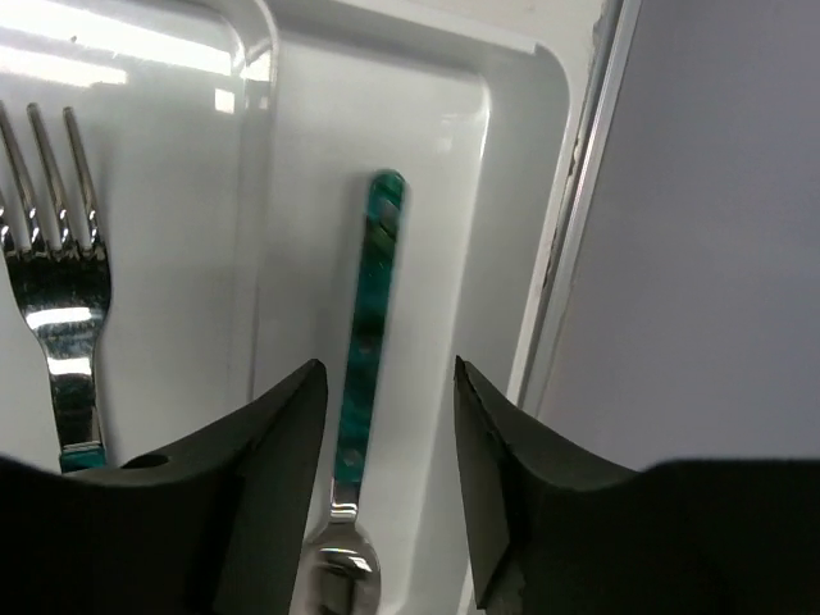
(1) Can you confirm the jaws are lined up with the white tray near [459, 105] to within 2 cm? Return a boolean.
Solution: False
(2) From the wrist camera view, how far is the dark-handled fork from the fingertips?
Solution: 9.8 cm.
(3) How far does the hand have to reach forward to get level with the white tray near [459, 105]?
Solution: 9.3 cm.
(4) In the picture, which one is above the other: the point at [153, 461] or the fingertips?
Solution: The fingertips.
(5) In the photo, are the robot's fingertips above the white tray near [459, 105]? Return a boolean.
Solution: False.
